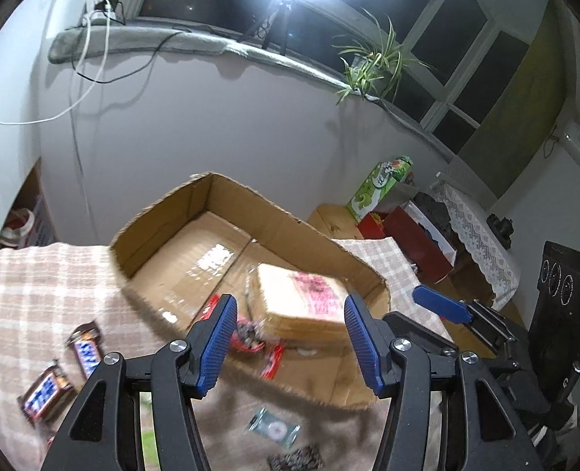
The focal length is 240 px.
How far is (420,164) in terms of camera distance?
0.91 meters

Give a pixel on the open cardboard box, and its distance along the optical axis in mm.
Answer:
[172,220], 238 mm

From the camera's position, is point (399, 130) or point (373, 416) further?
point (399, 130)

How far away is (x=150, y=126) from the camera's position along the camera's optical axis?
0.45 metres

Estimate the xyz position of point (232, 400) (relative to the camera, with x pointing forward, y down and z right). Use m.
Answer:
(0.170, 0.145, -0.051)

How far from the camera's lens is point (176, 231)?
25.6cm

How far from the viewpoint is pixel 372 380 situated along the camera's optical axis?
0.213 ft

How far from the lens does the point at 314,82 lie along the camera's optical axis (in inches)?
20.15

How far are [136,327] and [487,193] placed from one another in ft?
6.75

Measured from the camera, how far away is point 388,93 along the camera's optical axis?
0.55m

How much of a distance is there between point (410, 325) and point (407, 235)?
722mm

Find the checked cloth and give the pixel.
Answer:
(44,286)

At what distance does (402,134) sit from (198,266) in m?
0.82

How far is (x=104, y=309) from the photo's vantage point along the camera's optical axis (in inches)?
6.49

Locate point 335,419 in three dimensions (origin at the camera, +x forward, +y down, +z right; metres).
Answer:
(0.187, 0.187, 0.045)

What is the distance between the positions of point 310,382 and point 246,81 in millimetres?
572

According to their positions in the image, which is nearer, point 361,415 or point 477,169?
point 361,415

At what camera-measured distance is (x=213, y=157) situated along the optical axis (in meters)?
0.59

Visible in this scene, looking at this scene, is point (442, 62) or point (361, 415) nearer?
point (361, 415)
